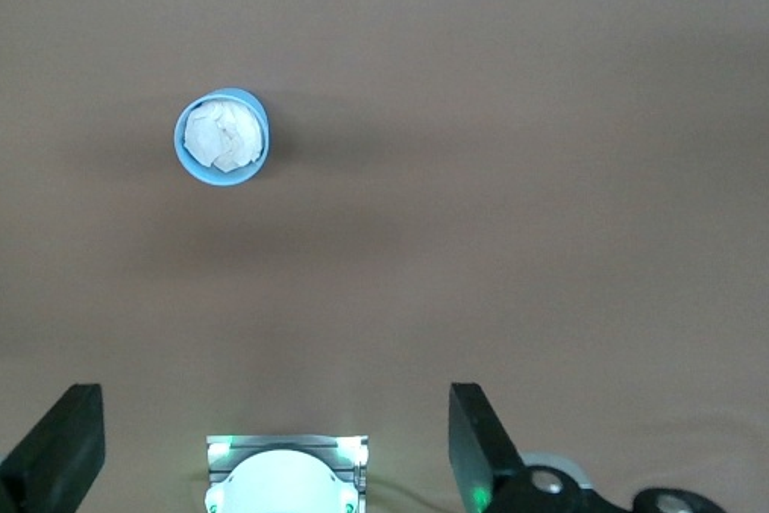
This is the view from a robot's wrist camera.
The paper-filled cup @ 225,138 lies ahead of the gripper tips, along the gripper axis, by 36.4 cm.
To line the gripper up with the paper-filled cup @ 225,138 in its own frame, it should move 7.0 cm left and 6.1 cm up.
